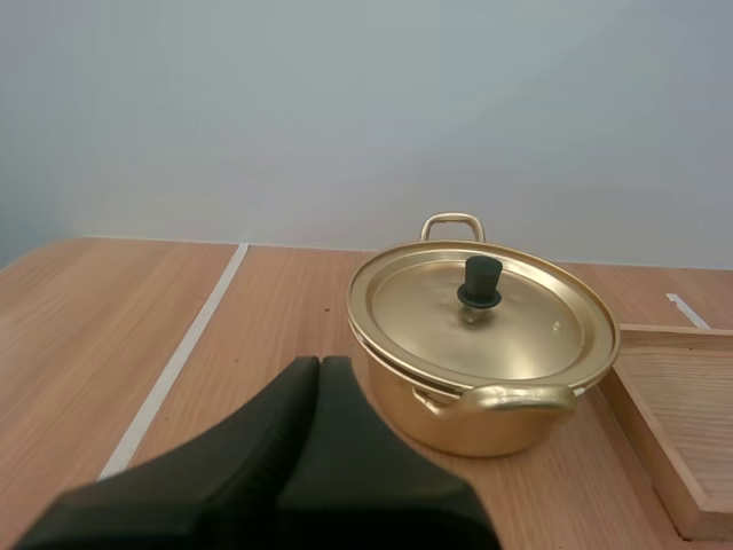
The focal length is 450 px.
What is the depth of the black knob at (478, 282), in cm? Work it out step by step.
Physical size ≈ 3.4 cm
Opposite edges: (478, 308), (480, 256)
Size in the image = √((480 − 478)² + (308 − 256)²) = 52 px
Distance = focal length × physical size ÷ size in the image = 450 × 3.4 ÷ 52 = 29.4 cm
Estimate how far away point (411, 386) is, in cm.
24.1
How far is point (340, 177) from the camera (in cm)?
46.0
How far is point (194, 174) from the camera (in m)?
0.464
